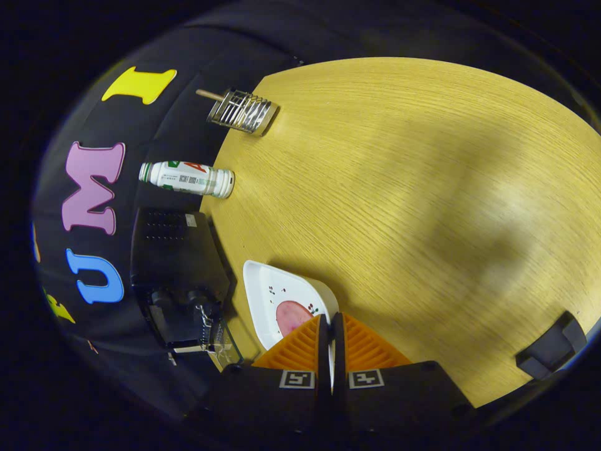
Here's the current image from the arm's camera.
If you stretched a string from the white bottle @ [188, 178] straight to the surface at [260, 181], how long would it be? 6.2in
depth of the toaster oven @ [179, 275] 11.0in
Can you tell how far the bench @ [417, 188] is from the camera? 5.6in
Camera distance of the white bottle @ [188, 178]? 13.4in
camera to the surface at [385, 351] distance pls 3.2in
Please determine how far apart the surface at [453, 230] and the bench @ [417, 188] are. 1.9in
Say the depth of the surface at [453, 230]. 4.7in
